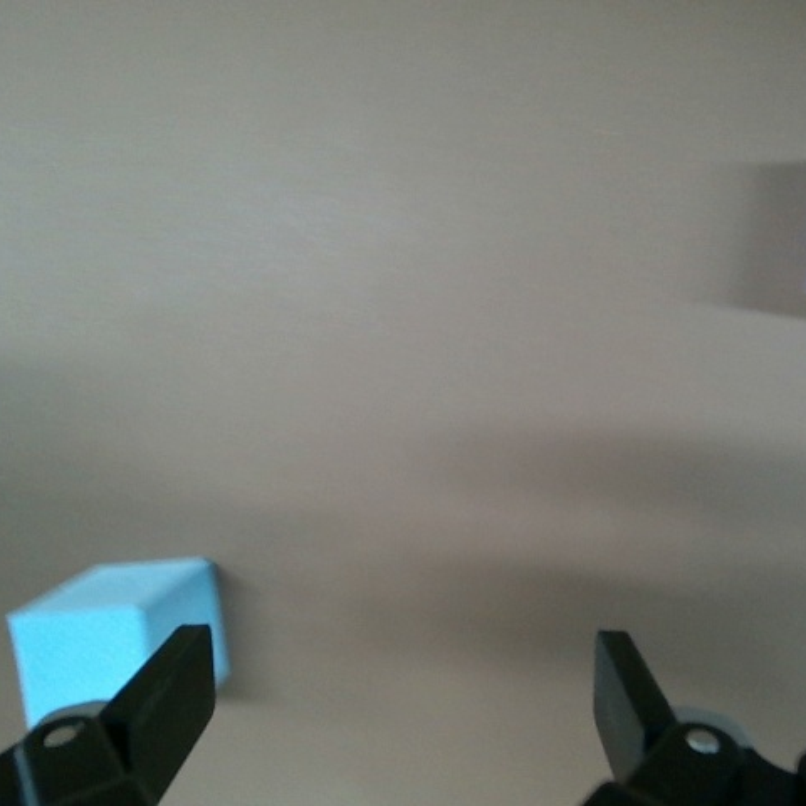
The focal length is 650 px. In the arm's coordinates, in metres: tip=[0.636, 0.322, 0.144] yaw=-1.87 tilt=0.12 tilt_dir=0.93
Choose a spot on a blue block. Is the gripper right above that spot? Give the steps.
Blue block: at (84, 637)
Where the gripper would land: (461, 507)
Offset right in the picture ~ -0.157 m
Offset up in the picture ~ -0.044 m
Picture right, in the arm's axes = (cos(yaw), sin(yaw)) = (cos(-1.87), sin(-1.87)) = (-0.295, -0.956)
Picture up, in the arm's axes = (-sin(yaw), cos(yaw)) = (0.956, -0.295)
Move = offset right * picture right + offset up * picture up = -0.157 * (-0.295, -0.956) + (-0.044) * (0.956, -0.295) = (0.004, 0.163) m
Goal = tip + move = (0.636, 0.322) + (0.004, 0.163) = (0.640, 0.485) m
Length of the move = sqrt(0.004**2 + 0.163**2) = 0.163 m
Lined up (within 0.02 m)? 0.163 >= 0.02, so no
